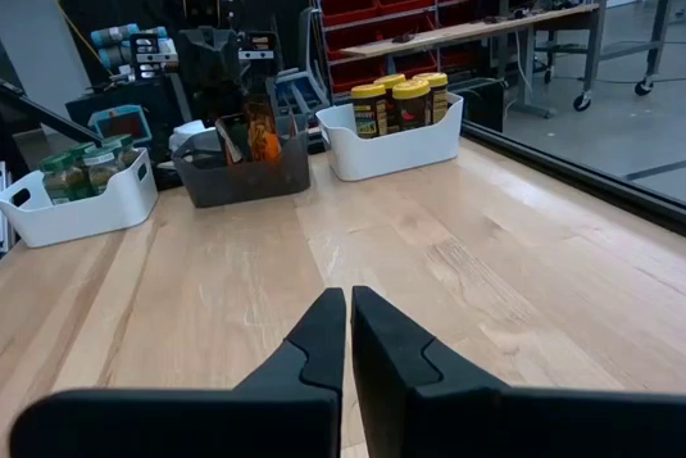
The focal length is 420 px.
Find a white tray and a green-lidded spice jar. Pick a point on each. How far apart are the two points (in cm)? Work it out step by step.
White tray: pixel (390, 153), depth ≈ 57.7 cm
Green-lidded spice jar: pixel (66, 182), depth ≈ 58.1 cm
Gap across the image ≈ 45.6 cm
Depth gap = 58.1 - 57.7 = 0.4 cm
Straight-line distance = √(gap across the image² + depth gap²) = √(45.6² + 0.4²) = 45.6 cm
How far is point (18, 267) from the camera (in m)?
0.547
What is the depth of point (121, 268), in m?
0.489
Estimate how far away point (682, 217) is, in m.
0.350
